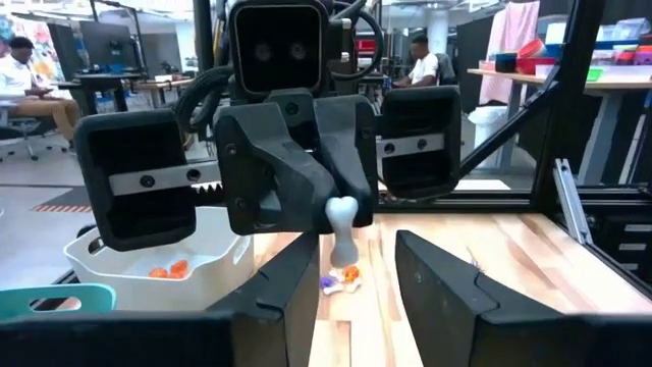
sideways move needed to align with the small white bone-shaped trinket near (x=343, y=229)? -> 0.6 cm left.
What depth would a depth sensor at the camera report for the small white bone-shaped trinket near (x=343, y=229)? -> 9.6 cm.
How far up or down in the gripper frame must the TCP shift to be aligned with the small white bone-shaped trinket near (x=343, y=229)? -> 1.1 cm up.
